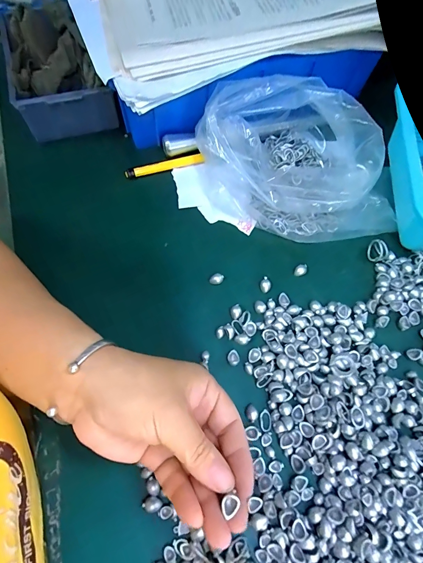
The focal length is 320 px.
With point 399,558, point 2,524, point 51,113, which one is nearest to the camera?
point 2,524

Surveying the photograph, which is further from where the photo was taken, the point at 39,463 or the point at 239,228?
the point at 239,228

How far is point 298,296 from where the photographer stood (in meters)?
0.302

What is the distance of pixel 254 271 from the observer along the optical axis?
30.7 cm

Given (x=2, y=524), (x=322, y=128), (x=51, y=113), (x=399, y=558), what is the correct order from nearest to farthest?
(x=2, y=524)
(x=399, y=558)
(x=51, y=113)
(x=322, y=128)

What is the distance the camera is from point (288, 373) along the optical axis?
269 mm

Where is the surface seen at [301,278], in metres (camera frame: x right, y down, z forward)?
(0.085, -0.003, 0.307)

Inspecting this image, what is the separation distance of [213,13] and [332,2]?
9.6 cm

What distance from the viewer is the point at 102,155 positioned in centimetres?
34.7

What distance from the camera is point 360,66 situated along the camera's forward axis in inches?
13.08

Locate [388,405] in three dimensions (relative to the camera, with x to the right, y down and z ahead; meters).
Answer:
(0.143, 0.101, 0.263)

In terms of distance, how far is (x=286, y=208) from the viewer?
0.325 metres

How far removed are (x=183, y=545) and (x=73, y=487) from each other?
8.7 centimetres

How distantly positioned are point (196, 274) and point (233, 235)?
55mm

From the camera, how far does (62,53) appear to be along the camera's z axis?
0.323 meters

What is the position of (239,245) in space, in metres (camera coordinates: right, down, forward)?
(0.027, -0.035, 0.321)

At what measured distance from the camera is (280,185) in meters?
0.324

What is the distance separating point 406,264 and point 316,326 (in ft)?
0.364

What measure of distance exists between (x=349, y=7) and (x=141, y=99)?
18.4 cm

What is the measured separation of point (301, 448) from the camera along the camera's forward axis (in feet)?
0.815

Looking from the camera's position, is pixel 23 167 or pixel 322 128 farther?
pixel 322 128

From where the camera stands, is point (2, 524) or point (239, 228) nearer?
point (2, 524)

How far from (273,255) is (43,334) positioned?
0.679 ft
